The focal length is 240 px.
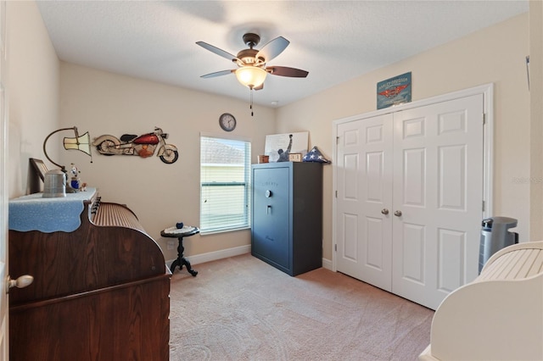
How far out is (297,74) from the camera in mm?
2209

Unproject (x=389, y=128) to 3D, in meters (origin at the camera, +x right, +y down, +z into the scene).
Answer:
(1.32, -0.58, 2.65)

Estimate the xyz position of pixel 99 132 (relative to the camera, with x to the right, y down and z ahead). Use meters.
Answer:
(-2.03, -0.57, 2.80)

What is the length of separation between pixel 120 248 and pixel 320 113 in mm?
3005

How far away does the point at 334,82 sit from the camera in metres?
3.15

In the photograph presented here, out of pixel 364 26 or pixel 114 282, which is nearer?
pixel 114 282

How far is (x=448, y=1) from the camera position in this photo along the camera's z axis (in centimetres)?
168

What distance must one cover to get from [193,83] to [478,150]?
10.6ft

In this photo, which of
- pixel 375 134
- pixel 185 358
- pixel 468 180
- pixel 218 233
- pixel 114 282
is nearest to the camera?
pixel 114 282

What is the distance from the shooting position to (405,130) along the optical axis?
2.52 metres

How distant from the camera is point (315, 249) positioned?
11.0 ft

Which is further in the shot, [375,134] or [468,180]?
[375,134]

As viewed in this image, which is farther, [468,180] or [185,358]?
[468,180]

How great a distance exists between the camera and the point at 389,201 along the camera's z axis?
2.68m

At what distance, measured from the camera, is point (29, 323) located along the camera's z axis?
1082 mm

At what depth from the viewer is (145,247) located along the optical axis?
1319 millimetres

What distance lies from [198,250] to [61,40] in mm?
2807

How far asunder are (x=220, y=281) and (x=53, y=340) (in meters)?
1.93

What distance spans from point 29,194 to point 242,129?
2.78m

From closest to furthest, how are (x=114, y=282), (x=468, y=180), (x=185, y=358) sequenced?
(x=114, y=282) < (x=185, y=358) < (x=468, y=180)

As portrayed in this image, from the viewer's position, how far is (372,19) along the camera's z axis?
187 cm

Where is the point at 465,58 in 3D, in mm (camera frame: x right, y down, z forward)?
(1728, -1093, 2109)

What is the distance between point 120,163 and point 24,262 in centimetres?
210
